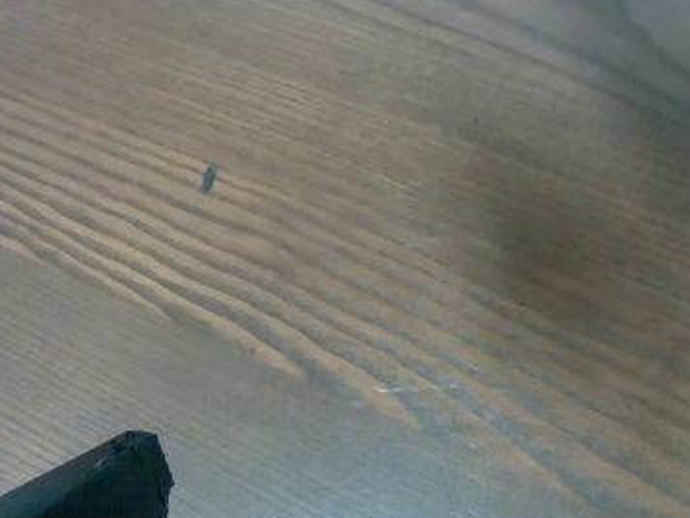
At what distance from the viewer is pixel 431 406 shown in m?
0.290

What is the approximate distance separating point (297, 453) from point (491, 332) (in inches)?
4.13

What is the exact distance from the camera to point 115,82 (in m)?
0.379

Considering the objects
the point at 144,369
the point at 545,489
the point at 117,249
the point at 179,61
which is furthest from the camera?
the point at 179,61

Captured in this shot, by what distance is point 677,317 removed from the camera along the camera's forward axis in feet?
0.904

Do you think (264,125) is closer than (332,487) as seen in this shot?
No

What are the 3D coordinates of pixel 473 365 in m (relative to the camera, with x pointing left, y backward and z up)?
(-0.061, -0.290, -0.050)

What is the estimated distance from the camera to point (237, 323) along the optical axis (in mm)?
321

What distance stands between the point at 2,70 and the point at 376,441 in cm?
30.2

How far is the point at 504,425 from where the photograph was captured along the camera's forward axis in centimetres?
28.0

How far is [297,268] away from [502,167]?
11.6 centimetres

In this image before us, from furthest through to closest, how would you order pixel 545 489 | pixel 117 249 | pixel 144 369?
pixel 117 249
pixel 144 369
pixel 545 489

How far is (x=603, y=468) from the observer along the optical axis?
0.265 meters

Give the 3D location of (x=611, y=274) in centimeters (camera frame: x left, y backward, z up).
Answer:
(-12.8, -28.8, -0.8)

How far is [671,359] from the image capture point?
0.271 metres

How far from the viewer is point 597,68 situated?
1.048ft

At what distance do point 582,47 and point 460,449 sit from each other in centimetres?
22.0

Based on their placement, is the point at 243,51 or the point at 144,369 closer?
the point at 144,369

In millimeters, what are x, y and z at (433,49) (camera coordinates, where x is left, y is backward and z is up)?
(-49, -343, 116)

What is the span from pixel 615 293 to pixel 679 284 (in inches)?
1.23

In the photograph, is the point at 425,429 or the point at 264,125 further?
the point at 264,125

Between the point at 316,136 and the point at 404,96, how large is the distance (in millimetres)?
52

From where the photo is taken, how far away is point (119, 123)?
37.0 centimetres
